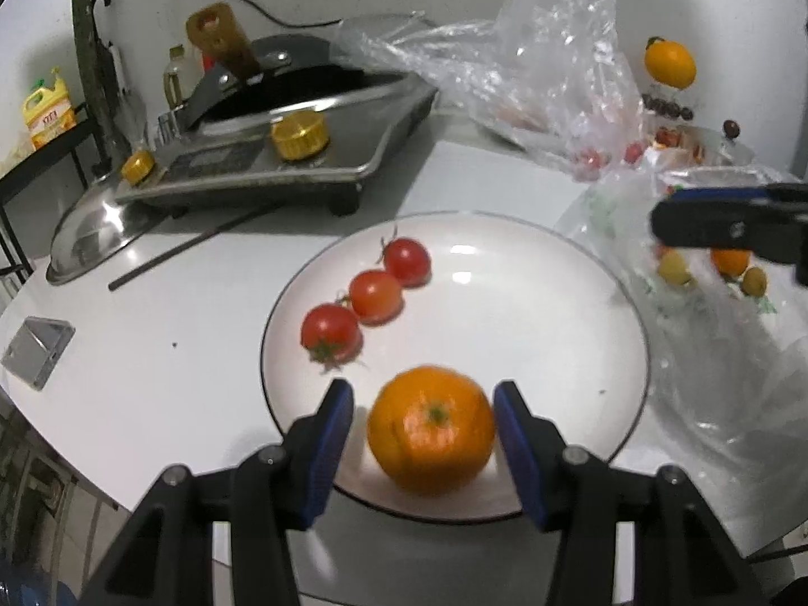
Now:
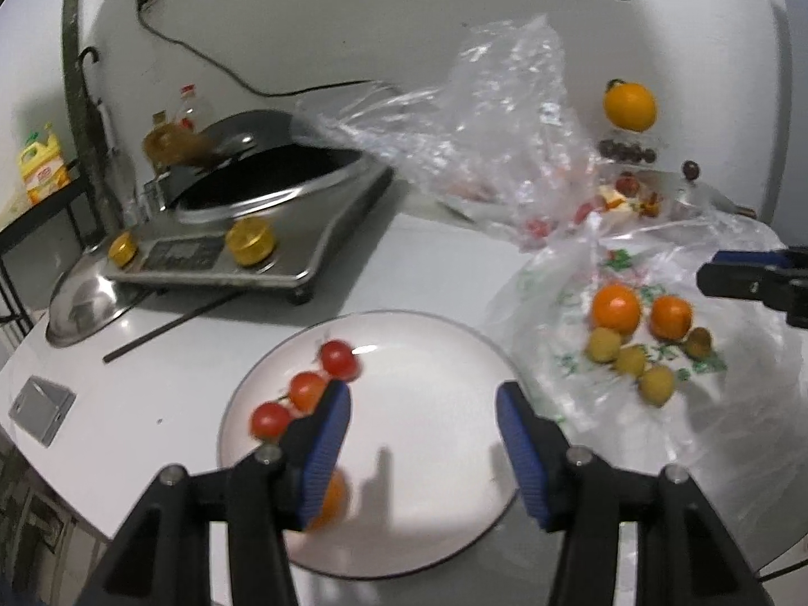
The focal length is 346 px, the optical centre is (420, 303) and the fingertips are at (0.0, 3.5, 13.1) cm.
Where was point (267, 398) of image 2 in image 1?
[323, 300]
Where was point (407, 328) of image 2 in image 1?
[483, 230]
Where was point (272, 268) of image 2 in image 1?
[324, 163]
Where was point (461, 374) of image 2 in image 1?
[547, 280]
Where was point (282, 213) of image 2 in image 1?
[330, 115]
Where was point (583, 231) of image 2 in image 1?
[642, 164]
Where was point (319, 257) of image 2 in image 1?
[383, 150]
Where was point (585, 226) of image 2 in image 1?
[642, 160]
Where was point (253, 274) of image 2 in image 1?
[301, 169]
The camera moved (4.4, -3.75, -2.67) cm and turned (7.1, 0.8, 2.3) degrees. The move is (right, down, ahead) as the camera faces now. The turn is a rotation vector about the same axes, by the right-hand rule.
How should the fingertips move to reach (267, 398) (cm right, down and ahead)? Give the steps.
Match in image 1: (323, 300)
Lens distortion: too large to triangulate
Estimated depth ≈ 20.2 cm
Right of the camera ≈ -9.9 cm
Down from the camera ≈ 6.1 cm
From the fingertips = (right, down, depth) - fingertips = (-9.9, 6.1, 20.2) - (0.0, 3.5, 13.1) = (-9.9, 2.6, 7.1) cm
Between the fingers? no
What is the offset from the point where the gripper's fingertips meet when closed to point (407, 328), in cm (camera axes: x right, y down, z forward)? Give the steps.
Match in image 1: (483, 230)
Lens distortion: small
With the camera's turn undone = (483, 230) rotated by (-7.1, -0.8, -2.3) degrees = (475, 272)
Disparity in x = 475 - 407 = 68 px
Pixels from centre = 475 - 420 = 55 px
Depth = (focal length × move right - pixels from centre × move ahead) / disparity = (346 × 4.4 - 55 × (-2.67)) / 68 = (1522.4 - (-146.85)) / 68 = 1669.25 / 68 = 24.5 cm
Right of the camera = (x - centre x) × depth / focal length = (407 - 420) × 24.5 / 346 = -0.9 cm
Down from the camera = (y - centre y) × depth / focal length = (328 - 303) × 24.5 / 346 = 1.8 cm
From the fingertips = (right, down, depth) - fingertips = (-0.9, 1.8, 24.5) - (0.0, 3.5, 13.1) = (-0.9, -1.7, 11.4) cm
Between the fingers? no
